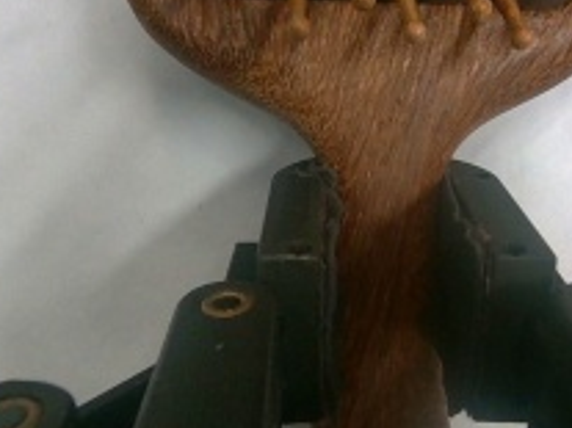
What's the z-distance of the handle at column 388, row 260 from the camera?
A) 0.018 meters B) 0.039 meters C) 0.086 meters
C)
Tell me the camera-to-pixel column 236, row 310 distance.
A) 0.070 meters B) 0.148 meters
A)
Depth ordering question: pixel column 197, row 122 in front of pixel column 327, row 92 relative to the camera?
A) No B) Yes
A)
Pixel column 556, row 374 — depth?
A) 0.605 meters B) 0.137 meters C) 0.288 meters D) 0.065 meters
D)
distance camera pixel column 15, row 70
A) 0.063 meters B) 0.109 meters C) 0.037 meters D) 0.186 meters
B)
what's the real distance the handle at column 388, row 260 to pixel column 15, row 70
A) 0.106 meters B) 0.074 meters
B)
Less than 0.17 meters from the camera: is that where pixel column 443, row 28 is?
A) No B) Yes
B)
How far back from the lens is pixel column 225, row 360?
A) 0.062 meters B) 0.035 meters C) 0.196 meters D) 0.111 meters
A)
